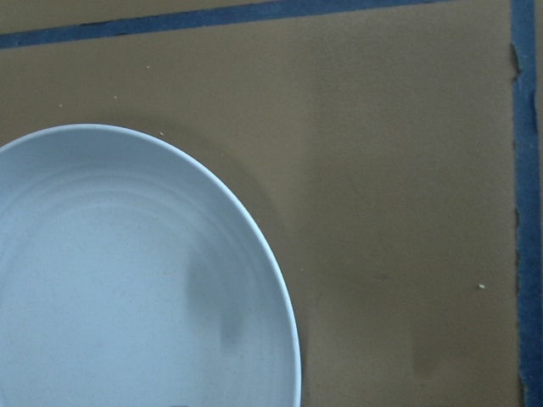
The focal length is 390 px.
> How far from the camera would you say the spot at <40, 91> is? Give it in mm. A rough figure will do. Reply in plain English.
Measured from the camera, the spot at <40, 91> is 240 millimeters away.
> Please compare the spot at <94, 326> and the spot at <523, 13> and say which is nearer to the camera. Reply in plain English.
Between the spot at <94, 326> and the spot at <523, 13>, the one that comes first in depth is the spot at <523, 13>.
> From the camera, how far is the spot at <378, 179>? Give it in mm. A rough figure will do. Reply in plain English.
From the lens, the spot at <378, 179> is about 190 millimeters away.
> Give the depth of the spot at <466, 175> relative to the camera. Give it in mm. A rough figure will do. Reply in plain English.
The distance from the camera to the spot at <466, 175> comes out to 182 millimeters.
